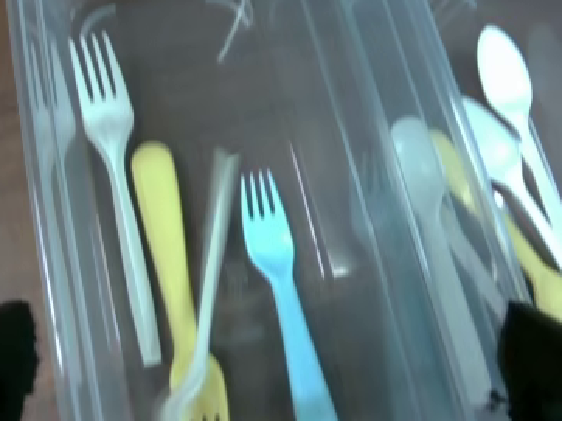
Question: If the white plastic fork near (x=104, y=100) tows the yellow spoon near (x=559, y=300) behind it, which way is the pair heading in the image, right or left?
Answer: left

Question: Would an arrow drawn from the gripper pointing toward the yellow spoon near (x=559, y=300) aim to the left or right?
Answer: right

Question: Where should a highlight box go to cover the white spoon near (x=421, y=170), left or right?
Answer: right

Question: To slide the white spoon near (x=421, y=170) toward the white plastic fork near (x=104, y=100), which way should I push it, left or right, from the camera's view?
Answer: left

